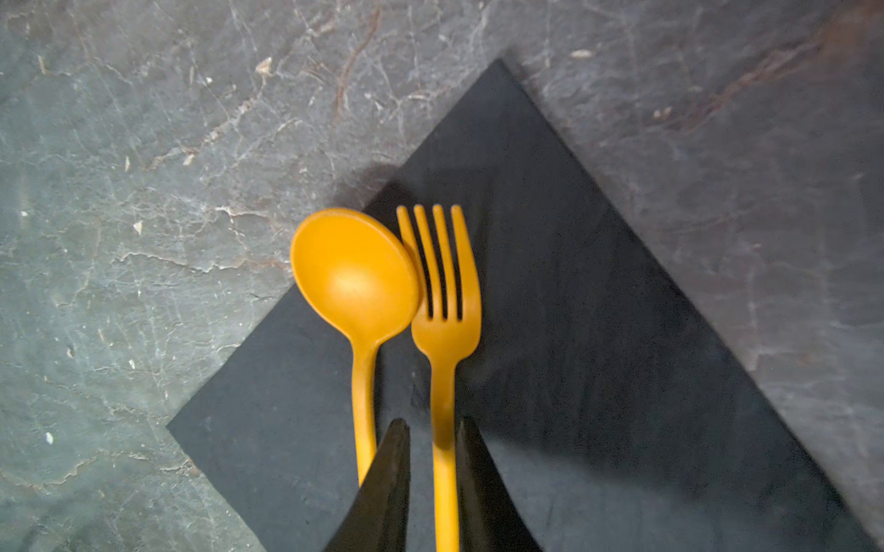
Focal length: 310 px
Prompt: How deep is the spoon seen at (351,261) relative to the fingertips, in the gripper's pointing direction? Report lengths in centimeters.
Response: 2.1 centimeters

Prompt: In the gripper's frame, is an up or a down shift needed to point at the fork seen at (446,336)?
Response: up

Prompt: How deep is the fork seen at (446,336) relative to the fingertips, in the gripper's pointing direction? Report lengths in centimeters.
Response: 1.6 centimeters

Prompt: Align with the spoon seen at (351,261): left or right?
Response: left

